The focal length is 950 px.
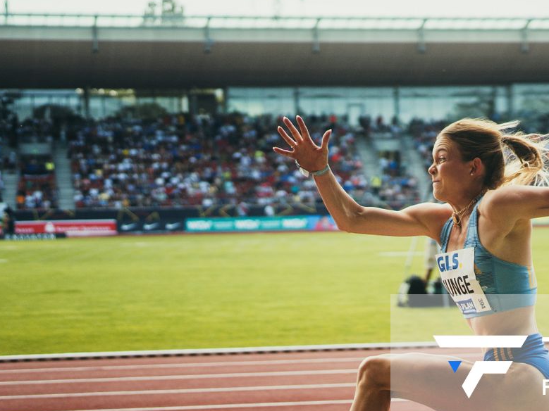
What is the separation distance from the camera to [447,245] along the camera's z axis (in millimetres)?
3844

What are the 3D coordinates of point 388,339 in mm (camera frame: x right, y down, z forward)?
(1492, 1750, 12333)

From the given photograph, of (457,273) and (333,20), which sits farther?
(333,20)

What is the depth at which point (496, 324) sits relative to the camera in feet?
11.8

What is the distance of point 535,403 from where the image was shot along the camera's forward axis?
3451 millimetres

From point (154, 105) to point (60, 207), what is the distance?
10.7m

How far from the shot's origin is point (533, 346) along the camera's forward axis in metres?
3.58

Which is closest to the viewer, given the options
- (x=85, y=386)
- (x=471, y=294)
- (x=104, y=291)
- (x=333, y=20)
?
(x=471, y=294)

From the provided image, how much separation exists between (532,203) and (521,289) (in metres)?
0.35

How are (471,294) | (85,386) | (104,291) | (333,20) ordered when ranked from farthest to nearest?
(333,20) → (104,291) → (85,386) → (471,294)

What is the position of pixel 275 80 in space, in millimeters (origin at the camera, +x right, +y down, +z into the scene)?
(125, -7381, 56206)

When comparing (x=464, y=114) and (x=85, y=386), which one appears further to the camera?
(x=464, y=114)

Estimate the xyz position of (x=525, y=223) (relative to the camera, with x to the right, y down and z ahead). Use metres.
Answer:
(0.98, 0.07, 3.63)

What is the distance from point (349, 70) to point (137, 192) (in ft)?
47.0

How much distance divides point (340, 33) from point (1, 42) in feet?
55.9

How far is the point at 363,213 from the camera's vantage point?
4.25 meters

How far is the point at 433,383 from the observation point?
3503mm

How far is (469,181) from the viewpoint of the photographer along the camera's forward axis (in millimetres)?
3842

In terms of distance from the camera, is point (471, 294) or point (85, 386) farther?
point (85, 386)

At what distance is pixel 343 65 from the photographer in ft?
175

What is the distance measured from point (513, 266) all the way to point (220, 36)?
47324 millimetres

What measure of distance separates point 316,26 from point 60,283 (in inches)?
1252

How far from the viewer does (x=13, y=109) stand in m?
55.2
